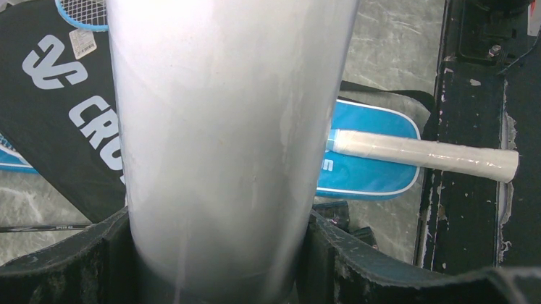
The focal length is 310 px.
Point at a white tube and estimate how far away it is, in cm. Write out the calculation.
Location: (484, 162)
Edges: (421, 167), (424, 140)
Apparent size = √((424 - 421)² + (167 - 140)²) = 27 px
Physical size ≈ 2.6 cm
Distance from the camera = focal length · physical size / apparent size = 310 · 2.6 / 27 = 29.9 cm
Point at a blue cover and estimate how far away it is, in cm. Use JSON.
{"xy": [356, 178], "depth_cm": 32.3}
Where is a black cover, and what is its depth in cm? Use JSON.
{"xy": [27, 109], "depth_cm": 40.5}
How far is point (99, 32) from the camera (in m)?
0.445
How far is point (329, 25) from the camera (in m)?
0.065
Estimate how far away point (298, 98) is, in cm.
7.0
